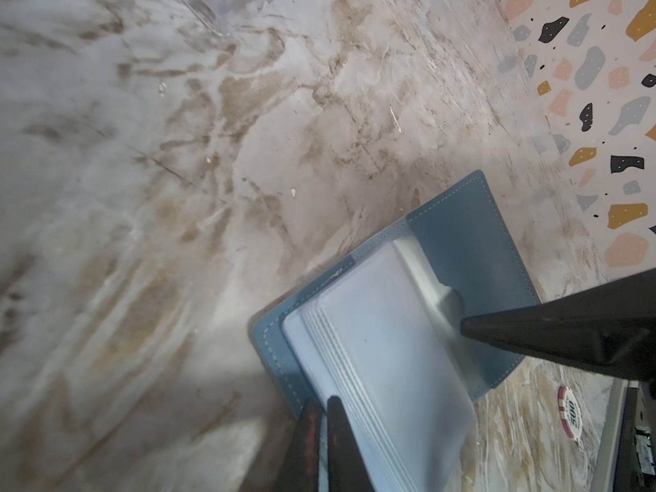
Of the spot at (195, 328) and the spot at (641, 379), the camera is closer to the spot at (195, 328).
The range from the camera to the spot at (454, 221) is 0.153 meters.
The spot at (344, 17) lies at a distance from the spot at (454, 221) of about 0.146 meters.
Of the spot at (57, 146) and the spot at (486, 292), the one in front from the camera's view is the spot at (57, 146).
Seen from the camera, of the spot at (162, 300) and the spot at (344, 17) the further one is the spot at (344, 17).
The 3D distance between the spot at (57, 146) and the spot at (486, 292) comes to 0.188 meters.
